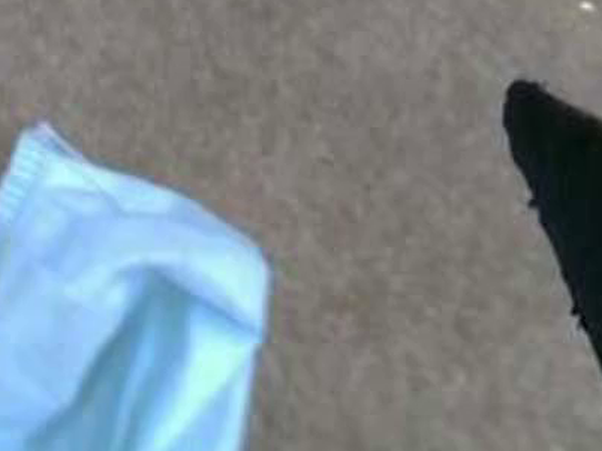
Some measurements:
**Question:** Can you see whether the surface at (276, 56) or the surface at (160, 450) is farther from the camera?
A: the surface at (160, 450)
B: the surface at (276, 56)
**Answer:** B: the surface at (276, 56)

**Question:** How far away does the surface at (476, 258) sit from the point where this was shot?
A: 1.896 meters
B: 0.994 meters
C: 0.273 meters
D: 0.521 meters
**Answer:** C: 0.273 meters

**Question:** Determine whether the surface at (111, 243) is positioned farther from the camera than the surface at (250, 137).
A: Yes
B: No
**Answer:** B: No

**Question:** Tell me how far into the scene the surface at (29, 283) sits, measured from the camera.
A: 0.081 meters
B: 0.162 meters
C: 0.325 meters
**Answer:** B: 0.162 meters

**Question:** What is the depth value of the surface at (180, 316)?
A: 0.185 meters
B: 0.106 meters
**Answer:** A: 0.185 meters

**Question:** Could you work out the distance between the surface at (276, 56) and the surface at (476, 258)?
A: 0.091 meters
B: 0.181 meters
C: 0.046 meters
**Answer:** A: 0.091 meters

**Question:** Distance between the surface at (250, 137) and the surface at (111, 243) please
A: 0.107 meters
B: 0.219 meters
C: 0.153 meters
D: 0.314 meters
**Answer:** A: 0.107 meters

